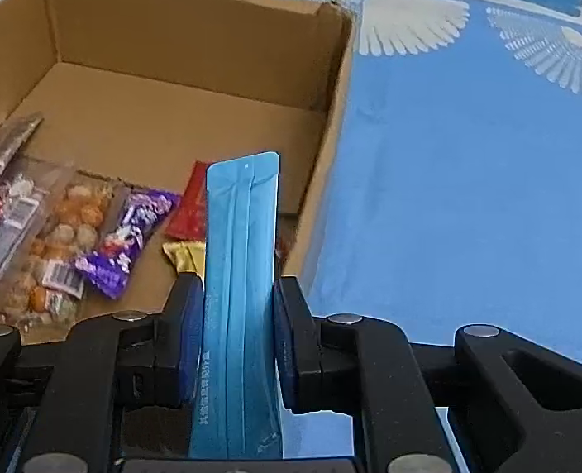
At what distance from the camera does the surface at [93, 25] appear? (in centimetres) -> 50.6 cm
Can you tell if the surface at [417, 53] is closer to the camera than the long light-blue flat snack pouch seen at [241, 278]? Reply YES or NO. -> NO
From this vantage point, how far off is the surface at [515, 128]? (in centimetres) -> 56.8 cm
